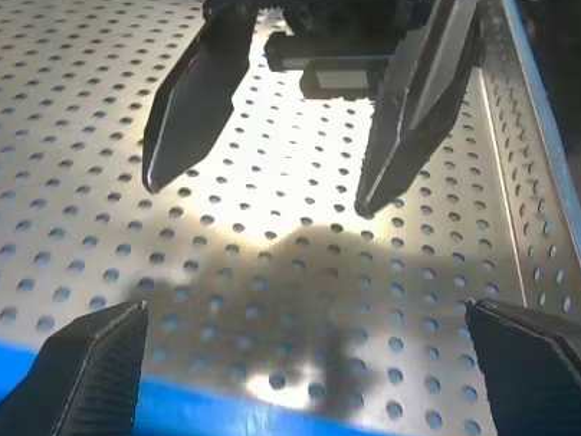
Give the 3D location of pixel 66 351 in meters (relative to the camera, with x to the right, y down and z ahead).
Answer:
(-0.032, 0.019, 0.076)

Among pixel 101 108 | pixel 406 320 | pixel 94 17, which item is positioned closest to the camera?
pixel 406 320

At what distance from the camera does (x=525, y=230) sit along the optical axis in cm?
29.1

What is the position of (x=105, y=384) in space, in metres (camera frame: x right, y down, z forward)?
(-0.026, 0.024, 0.077)

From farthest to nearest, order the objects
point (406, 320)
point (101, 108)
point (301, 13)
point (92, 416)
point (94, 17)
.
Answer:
point (94, 17) → point (101, 108) → point (406, 320) → point (301, 13) → point (92, 416)

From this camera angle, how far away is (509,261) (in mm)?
285

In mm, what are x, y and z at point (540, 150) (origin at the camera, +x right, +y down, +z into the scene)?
(131, -35, 311)

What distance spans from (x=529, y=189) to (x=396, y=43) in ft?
0.512

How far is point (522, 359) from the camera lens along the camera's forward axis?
0.086 m

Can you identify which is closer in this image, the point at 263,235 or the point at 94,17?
the point at 263,235

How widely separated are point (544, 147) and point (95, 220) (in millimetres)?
231

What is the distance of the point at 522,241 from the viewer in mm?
289

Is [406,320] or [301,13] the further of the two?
[406,320]

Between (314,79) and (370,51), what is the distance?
26mm

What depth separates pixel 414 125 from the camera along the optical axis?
0.486ft

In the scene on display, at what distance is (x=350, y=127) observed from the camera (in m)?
0.351

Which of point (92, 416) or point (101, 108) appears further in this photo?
point (101, 108)

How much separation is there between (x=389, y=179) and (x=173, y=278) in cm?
12.0

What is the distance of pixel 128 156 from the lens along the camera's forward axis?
0.945 ft

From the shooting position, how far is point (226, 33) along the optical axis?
19.6cm

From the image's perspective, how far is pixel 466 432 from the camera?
0.207 meters

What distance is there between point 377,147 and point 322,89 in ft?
0.226

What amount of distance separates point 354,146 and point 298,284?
11.6 centimetres
